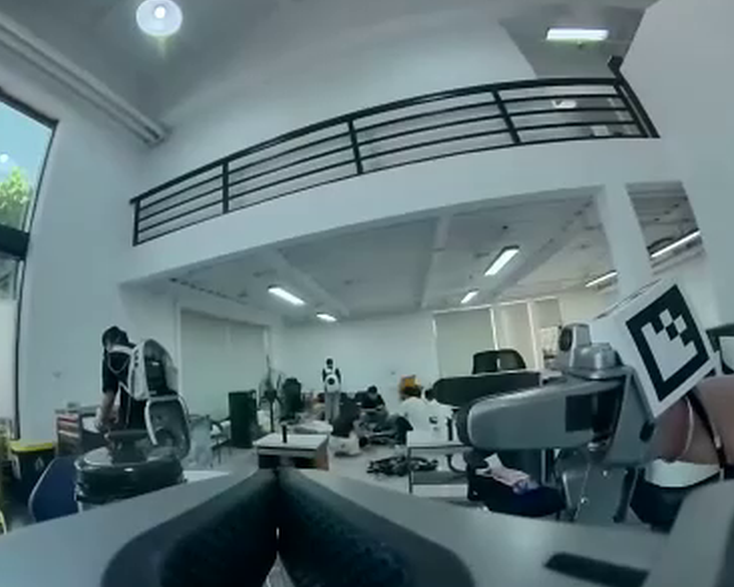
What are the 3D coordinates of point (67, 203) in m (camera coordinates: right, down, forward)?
(-4.074, -1.457, 2.880)

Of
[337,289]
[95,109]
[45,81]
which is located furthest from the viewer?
[337,289]

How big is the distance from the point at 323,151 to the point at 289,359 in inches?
240.68

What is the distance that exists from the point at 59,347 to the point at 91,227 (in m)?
1.90

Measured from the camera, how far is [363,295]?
7150mm

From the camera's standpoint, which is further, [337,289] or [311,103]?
[337,289]

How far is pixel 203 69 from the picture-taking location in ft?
13.49

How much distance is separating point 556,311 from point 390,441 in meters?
6.27

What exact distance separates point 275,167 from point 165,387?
10.315 feet

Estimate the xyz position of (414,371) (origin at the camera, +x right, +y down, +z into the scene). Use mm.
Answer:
(1287, 2033, 8032)

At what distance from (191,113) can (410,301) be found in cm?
641.1

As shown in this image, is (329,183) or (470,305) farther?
(470,305)

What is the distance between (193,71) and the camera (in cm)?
413.8

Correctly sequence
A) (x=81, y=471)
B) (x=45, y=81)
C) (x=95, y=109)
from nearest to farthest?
(x=81, y=471)
(x=45, y=81)
(x=95, y=109)

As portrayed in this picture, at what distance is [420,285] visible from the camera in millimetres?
6770

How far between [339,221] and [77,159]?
4.12 m

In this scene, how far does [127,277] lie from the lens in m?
3.72

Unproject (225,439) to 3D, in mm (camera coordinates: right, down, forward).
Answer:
(-2790, 3045, 5294)

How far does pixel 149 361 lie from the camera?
5.698ft

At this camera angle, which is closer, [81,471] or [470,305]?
[81,471]

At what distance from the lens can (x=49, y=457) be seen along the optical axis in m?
1.67

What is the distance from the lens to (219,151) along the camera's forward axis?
403.1cm

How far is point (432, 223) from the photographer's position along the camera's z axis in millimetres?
4017
